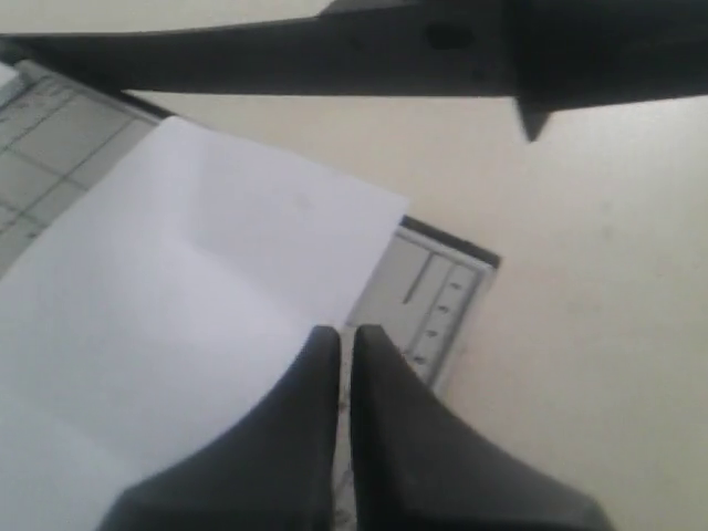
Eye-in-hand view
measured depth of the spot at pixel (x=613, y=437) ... 18.8 centimetres
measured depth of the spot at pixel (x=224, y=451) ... 6.7 centimetres
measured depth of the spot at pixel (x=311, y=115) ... 28.0 centimetres
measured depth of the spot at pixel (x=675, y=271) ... 22.9 centimetres
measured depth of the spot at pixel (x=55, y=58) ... 23.4 centimetres
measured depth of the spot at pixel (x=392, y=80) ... 14.9 centimetres
